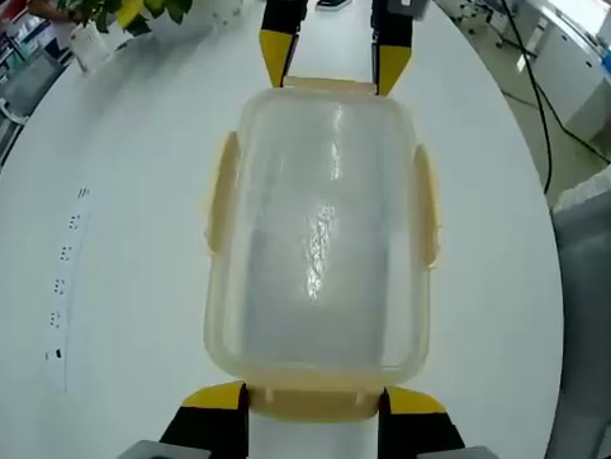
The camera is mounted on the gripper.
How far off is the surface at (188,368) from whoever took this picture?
I'd estimate 190 millimeters.
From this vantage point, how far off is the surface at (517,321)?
Somewhere near 188 millimeters.
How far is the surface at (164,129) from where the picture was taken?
Maybe 293 millimeters.
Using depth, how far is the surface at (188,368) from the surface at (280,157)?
Around 191 millimeters, point to point.
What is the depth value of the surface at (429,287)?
203 millimeters, roughly.
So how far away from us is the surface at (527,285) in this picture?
Roughly 200 millimeters from the viewpoint.
